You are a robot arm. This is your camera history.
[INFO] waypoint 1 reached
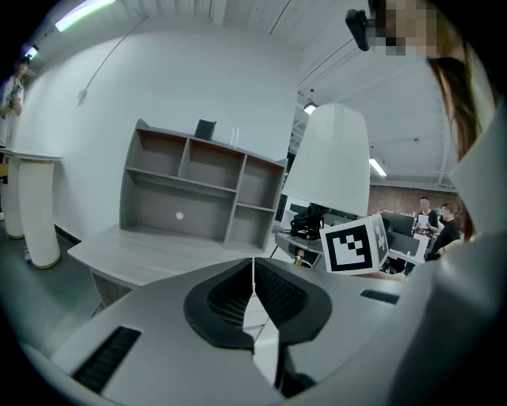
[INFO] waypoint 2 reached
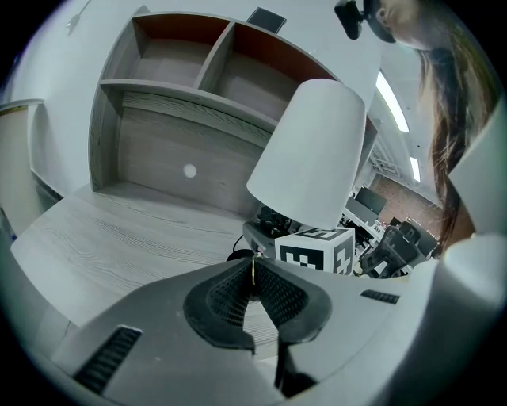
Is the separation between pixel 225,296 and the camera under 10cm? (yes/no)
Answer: Yes
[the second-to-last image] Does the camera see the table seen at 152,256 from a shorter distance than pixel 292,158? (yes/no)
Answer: Yes
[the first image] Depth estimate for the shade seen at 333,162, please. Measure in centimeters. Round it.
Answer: 15cm or so.
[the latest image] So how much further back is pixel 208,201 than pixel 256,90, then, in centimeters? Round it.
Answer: 16cm behind.
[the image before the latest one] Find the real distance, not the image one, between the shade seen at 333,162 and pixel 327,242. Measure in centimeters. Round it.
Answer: Approximately 11cm.
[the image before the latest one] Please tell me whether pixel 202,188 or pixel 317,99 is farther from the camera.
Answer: Pixel 317,99.
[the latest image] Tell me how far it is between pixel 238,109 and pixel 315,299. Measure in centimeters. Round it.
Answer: Close to 31cm.
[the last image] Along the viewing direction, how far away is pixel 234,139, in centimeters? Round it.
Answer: About 36cm.
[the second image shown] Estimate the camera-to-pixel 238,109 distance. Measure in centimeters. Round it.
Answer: Around 22cm.
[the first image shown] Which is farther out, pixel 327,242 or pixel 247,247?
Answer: Pixel 247,247 is more distant.
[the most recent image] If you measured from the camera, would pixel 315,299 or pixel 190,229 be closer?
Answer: Pixel 315,299 is closer to the camera.
